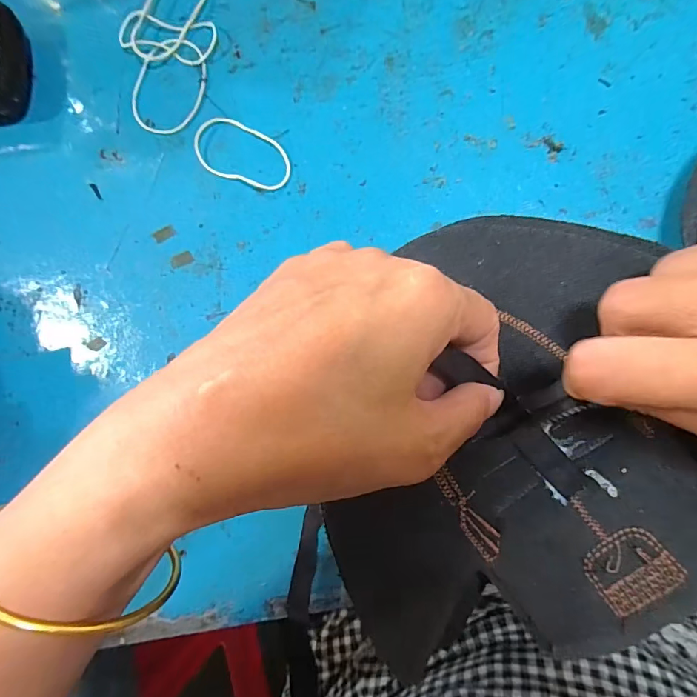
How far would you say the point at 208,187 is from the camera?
287 mm

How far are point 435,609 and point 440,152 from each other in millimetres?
242

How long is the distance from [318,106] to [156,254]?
137 mm

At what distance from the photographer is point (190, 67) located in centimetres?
29.9

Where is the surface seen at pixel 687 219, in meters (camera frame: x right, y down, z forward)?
(0.173, -0.065, 0.222)

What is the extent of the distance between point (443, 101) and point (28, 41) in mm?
281

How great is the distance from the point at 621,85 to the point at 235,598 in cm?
37.3

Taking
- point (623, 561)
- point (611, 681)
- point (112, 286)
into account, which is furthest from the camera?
point (112, 286)

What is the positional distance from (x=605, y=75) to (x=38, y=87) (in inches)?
14.25

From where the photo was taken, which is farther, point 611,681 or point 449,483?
point 611,681

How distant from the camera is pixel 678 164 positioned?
242 millimetres

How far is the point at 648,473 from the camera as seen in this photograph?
161mm

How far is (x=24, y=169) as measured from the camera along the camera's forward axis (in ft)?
1.039

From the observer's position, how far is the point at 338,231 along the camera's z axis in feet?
0.891

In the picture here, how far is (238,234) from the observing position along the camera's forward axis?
0.283 m

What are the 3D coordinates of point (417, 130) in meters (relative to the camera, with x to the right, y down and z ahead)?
(0.042, -0.128, 0.269)

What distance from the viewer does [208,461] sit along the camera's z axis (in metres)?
0.101

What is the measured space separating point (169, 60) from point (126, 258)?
0.130 meters

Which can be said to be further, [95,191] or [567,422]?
[95,191]

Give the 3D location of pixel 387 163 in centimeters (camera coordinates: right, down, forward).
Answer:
(2.4, -11.0, 27.1)

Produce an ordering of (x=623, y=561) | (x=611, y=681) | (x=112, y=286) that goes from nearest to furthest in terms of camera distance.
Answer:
(x=623, y=561), (x=611, y=681), (x=112, y=286)

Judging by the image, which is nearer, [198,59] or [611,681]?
[611,681]

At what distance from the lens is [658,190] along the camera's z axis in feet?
0.798
